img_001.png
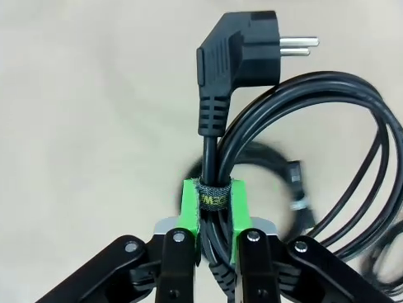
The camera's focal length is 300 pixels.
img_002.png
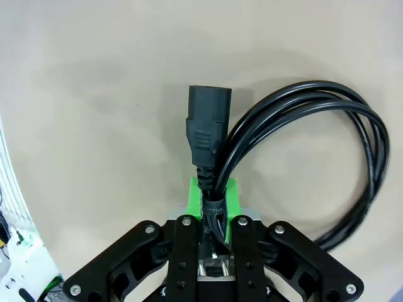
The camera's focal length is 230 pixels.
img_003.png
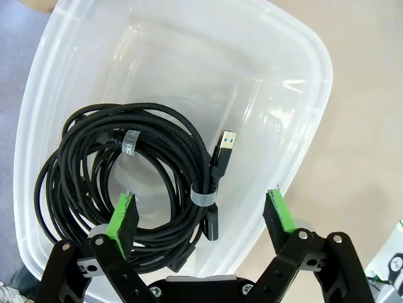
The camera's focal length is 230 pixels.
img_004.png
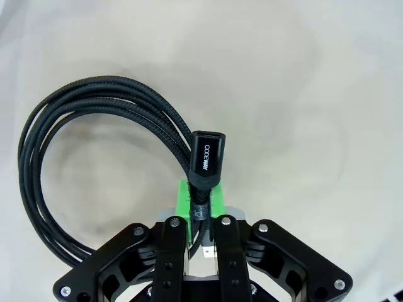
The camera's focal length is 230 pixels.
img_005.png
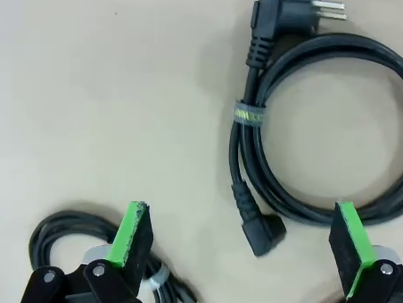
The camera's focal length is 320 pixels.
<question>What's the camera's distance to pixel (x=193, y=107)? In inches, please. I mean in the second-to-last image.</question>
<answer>About 6.5 inches.</answer>
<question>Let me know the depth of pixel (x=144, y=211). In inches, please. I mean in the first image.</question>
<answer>I'd say 12.5 inches.</answer>
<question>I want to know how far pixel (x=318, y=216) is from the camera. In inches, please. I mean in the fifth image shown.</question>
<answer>About 8.6 inches from the camera.</answer>
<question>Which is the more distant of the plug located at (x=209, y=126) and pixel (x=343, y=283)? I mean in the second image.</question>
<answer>the plug located at (x=209, y=126)</answer>
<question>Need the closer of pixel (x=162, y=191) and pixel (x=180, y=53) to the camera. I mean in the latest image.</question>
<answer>Going with pixel (x=180, y=53).</answer>
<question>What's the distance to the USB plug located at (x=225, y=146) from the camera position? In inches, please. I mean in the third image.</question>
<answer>Somewhere near 6.4 inches.</answer>
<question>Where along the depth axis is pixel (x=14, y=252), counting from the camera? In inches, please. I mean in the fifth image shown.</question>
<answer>That's 11.4 inches.</answer>
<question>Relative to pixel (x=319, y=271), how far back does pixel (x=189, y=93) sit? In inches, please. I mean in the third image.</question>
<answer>by 5.8 inches</answer>
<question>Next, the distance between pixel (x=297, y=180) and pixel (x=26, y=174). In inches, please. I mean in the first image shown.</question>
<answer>Approximately 11.8 inches.</answer>
